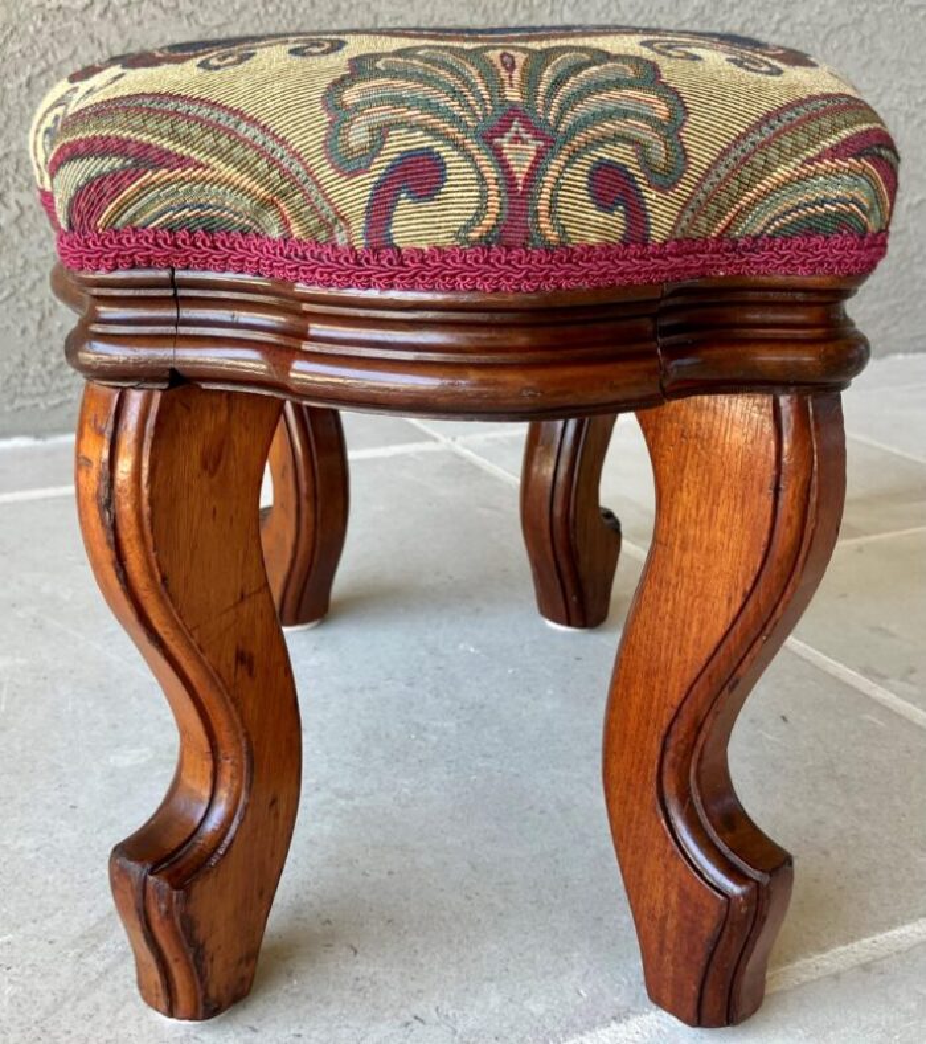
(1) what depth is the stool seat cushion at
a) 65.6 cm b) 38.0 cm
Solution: a) 65.6 cm
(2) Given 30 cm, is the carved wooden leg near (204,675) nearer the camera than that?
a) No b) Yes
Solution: a) No
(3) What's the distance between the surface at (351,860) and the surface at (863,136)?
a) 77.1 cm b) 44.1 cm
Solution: b) 44.1 cm
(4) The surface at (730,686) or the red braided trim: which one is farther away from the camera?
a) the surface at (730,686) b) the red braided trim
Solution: a) the surface at (730,686)
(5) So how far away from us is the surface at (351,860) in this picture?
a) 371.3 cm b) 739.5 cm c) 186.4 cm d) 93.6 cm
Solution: d) 93.6 cm
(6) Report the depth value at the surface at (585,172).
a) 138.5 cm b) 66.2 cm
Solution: b) 66.2 cm
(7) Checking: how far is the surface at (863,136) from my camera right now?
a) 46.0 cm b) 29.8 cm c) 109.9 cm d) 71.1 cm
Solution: d) 71.1 cm
